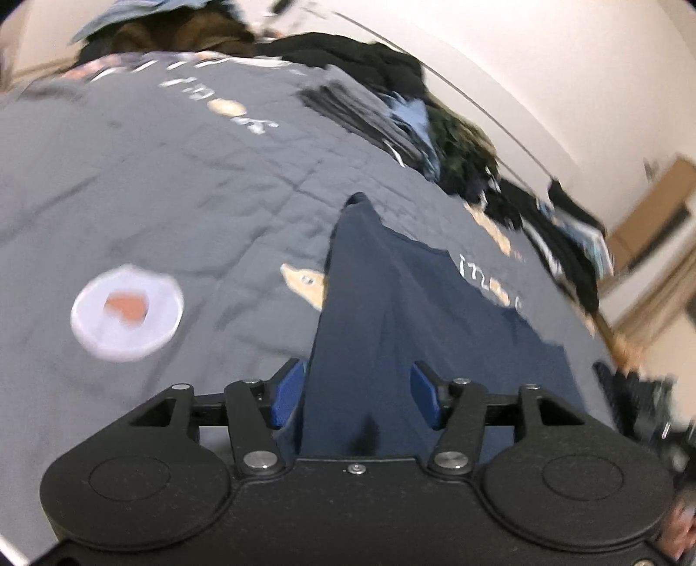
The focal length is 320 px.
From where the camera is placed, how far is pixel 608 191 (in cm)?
161.1

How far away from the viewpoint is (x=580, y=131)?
56.99 inches

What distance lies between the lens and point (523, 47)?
124.4 centimetres

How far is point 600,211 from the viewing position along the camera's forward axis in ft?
5.565

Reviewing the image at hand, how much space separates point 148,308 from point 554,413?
206mm

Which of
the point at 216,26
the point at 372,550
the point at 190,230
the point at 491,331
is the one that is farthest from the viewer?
the point at 216,26

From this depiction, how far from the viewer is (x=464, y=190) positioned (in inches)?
34.45

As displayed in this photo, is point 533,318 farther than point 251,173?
Yes

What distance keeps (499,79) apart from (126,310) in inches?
75.29

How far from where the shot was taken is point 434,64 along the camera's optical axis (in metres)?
1.387

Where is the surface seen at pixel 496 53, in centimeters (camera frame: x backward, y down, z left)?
(-130.0, -126.3, -76.3)

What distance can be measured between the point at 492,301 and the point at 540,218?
3.073 feet

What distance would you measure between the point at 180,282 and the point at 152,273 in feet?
0.067

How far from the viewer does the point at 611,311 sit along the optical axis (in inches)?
61.84

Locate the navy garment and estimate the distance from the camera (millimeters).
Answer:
(392, 313), 287 millimeters

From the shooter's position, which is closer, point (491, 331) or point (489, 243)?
point (491, 331)

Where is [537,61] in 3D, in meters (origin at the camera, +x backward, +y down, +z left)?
(-1.273, -1.261, -1.011)

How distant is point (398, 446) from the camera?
0.196 m
